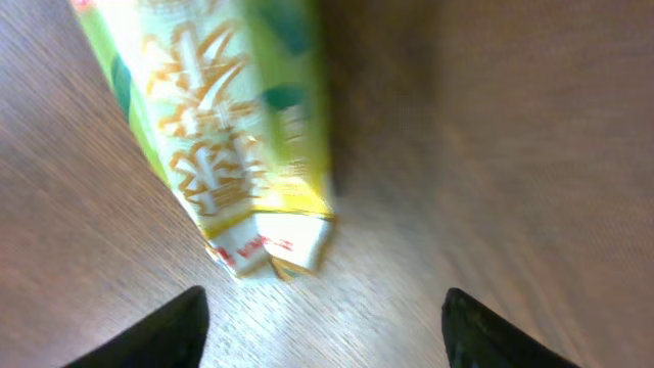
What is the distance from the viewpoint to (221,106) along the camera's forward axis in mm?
84

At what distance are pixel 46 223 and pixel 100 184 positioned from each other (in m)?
0.039

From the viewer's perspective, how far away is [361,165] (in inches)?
5.71

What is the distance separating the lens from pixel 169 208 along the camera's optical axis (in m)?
0.155

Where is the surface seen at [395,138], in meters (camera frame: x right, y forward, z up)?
(0.030, 0.140, 0.019)

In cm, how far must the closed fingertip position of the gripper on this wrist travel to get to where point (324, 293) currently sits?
8.2

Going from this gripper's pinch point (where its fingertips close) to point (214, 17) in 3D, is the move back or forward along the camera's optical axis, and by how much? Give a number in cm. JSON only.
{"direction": "back", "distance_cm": 2.2}

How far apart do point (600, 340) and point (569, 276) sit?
53mm

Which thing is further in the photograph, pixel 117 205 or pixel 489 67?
pixel 117 205

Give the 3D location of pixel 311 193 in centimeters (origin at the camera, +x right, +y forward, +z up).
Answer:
(-0.4, 10.6, -0.3)

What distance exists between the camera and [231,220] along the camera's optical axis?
0.105 m

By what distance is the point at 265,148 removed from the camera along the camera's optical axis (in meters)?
0.093

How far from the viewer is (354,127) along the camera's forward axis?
0.138 metres

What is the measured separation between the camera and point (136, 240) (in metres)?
0.163

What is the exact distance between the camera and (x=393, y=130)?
13.8cm

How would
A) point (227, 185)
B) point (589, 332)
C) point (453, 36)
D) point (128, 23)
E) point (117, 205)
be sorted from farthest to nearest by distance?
point (589, 332), point (117, 205), point (453, 36), point (227, 185), point (128, 23)

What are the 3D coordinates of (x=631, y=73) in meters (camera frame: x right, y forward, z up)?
(0.119, 0.128, 0.043)

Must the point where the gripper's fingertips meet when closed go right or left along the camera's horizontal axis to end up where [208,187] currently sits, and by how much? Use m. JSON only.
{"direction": "left", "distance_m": 0.033}

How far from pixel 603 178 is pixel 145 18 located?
182 mm

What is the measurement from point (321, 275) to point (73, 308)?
0.139m

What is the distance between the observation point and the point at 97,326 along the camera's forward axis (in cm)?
18.7

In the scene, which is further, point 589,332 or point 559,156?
point 589,332

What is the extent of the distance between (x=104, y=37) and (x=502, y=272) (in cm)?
18.5

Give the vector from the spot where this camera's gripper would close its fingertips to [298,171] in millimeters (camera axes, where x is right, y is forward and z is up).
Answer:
(-7, 5, 38)

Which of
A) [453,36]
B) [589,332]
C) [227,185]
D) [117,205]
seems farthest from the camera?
[589,332]

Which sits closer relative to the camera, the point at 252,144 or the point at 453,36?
the point at 252,144
